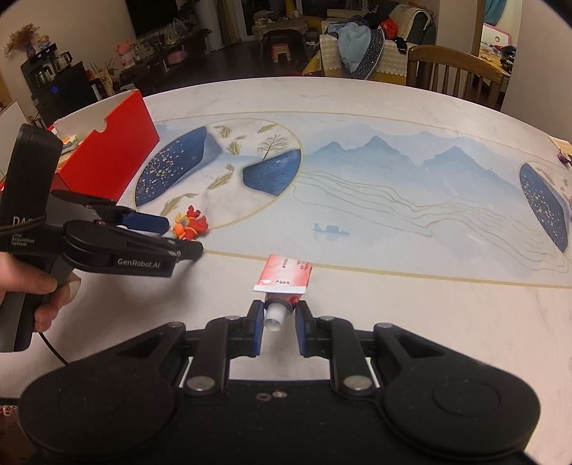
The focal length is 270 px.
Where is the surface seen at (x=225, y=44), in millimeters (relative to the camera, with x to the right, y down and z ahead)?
(-987, -3519, 3659)

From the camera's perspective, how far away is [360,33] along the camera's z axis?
126.0 cm

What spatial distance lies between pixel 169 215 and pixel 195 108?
30.4 cm

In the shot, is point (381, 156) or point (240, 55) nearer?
point (381, 156)

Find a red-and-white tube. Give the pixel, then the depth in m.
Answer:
(284,277), 0.144 m

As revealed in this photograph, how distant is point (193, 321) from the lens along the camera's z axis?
0.223 metres

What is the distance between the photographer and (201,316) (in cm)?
22.6

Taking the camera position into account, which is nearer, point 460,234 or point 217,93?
point 460,234

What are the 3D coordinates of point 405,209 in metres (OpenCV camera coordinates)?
(0.139, -0.040, 0.272)

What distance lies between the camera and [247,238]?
271 millimetres

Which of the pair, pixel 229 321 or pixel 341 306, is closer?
pixel 229 321

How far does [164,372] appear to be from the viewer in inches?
2.50

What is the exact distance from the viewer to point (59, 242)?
0.128 meters

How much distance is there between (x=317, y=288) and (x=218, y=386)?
0.181 m

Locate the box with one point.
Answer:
(107, 157)

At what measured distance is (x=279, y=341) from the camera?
0.207 metres

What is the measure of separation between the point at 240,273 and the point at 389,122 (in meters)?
0.340

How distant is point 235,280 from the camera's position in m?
0.244

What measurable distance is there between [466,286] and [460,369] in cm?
20.5
